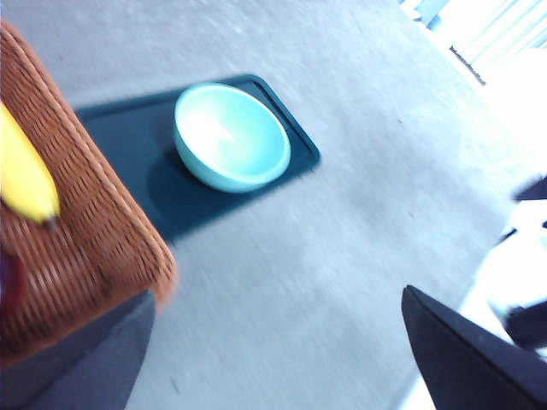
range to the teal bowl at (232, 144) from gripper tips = 34.8 cm
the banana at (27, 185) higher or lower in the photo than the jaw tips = higher
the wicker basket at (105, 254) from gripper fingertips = 22.6 cm
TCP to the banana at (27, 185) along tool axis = 15.8 cm
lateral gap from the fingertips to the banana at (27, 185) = 17.9 cm left
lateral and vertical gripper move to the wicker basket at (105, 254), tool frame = 13.6 cm left and 7.0 cm down
